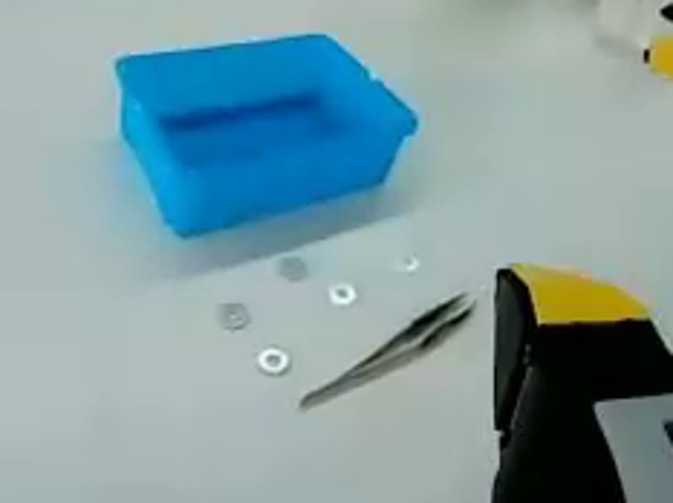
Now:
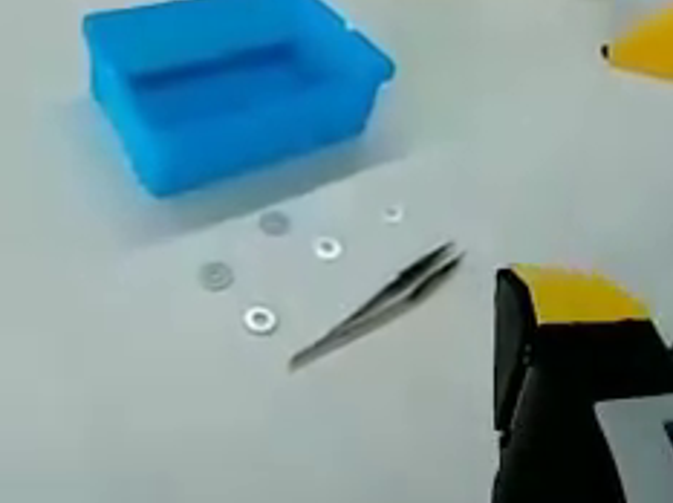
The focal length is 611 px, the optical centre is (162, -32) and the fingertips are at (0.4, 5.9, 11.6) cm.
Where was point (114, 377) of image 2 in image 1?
[128, 408]
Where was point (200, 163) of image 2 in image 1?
[224, 206]
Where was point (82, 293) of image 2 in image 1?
[102, 326]
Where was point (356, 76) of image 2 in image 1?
[380, 128]
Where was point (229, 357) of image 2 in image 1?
[242, 395]
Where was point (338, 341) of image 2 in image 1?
[348, 384]
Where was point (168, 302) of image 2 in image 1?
[185, 339]
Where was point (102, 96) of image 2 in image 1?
[131, 136]
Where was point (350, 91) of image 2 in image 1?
[373, 142]
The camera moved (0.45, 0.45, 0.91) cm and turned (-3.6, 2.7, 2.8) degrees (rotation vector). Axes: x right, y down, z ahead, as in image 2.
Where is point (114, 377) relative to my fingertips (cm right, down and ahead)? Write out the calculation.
In image 1: (128, 408)
Lens distortion: too large to triangulate
Estimated depth ≈ 22.6 cm
Right of the camera ≈ -2.1 cm
Down from the camera ≈ 18.0 cm
Offset = (right, down, depth) − fingertips = (-2.1, 18.0, 22.6) − (0.4, 5.9, 11.6) = (-2.5, 12.1, 11.0) cm
Between the fingers? no
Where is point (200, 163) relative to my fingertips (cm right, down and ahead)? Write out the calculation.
In image 1: (224, 206)
Lens distortion: too large to triangulate
Estimated depth ≈ 32.4 cm
Right of the camera ≈ 2.1 cm
Down from the camera ≈ 10.7 cm
Offset = (right, down, depth) − fingertips = (2.1, 10.7, 32.4) − (0.4, 5.9, 11.6) = (1.7, 4.8, 20.8) cm
Between the fingers? no
